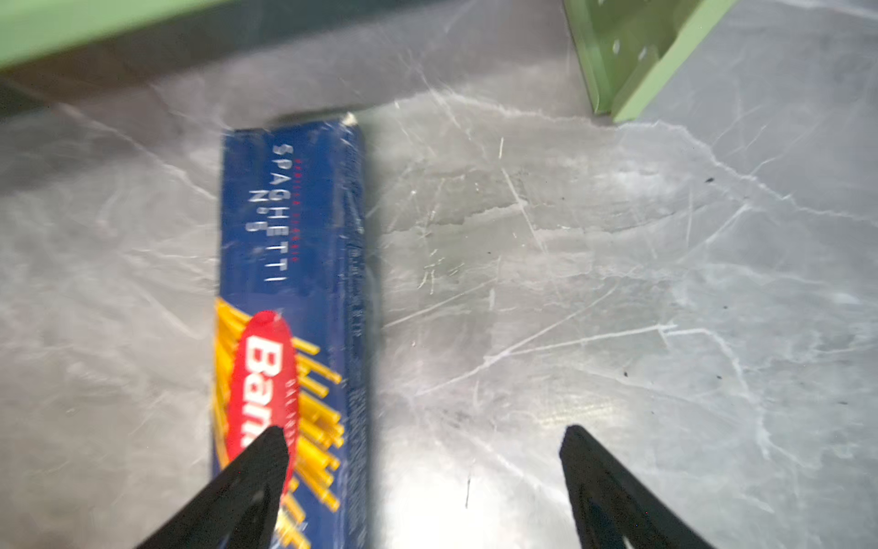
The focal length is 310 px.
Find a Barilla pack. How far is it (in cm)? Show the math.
Location: (291, 376)
Endpoints: (216, 331), (362, 331)
Size in pixels = 362 - 216 = 146 px
Physical size ~ 7.0 cm
Distance = focal length * physical size / size in pixels = 310 * 7.0 / 146 = 14.9 cm
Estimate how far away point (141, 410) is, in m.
0.19
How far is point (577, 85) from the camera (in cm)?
18.3
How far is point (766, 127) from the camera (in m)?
0.17
